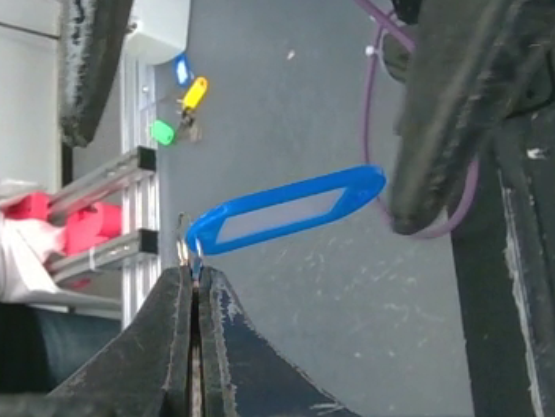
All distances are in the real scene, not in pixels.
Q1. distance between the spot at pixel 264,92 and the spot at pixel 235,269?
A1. 7.5 inches.

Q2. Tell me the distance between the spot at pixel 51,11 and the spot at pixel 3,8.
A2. 8.8 inches.

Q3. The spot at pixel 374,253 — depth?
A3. 23.6 inches.

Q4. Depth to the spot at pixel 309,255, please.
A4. 25.7 inches.

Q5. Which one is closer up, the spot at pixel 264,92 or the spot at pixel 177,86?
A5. The spot at pixel 264,92.

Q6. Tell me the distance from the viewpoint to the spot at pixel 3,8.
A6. 109.0 inches.

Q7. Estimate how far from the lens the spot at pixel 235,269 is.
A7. 28.7 inches.

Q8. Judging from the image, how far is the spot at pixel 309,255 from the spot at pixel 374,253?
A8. 3.0 inches.

